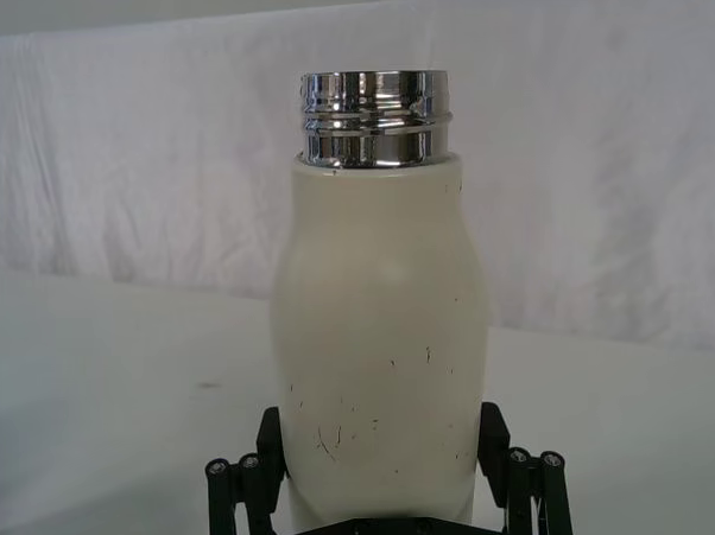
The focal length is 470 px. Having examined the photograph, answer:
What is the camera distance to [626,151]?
0.417m

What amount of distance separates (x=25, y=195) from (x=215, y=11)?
1.282 feet

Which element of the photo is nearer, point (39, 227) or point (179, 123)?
point (179, 123)

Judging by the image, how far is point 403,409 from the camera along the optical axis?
125 mm

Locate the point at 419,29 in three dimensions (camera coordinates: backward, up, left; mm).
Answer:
(-438, 225, -59)

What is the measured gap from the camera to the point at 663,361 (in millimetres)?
388

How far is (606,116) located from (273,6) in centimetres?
51.8

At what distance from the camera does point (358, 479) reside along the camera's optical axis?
5.29 inches

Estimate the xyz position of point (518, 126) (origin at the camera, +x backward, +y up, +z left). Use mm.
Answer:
(-437, 133, -152)

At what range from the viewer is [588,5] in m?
0.391

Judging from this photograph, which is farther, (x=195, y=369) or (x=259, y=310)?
(x=259, y=310)

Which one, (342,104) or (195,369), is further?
(195,369)

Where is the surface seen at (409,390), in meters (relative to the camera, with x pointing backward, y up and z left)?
(-0.123, -0.033, -0.014)

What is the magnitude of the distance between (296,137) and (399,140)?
16.55 inches

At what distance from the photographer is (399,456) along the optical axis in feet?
0.429

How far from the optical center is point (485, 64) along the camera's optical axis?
42.9cm

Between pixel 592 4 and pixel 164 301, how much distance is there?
0.518m

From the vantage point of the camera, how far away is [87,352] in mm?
435

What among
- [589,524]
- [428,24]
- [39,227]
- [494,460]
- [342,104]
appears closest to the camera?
[342,104]

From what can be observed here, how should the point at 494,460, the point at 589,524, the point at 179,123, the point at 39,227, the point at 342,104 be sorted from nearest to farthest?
1. the point at 342,104
2. the point at 494,460
3. the point at 589,524
4. the point at 179,123
5. the point at 39,227

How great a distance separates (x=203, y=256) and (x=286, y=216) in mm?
135

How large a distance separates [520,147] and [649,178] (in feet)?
0.385

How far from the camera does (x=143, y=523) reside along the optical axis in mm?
257
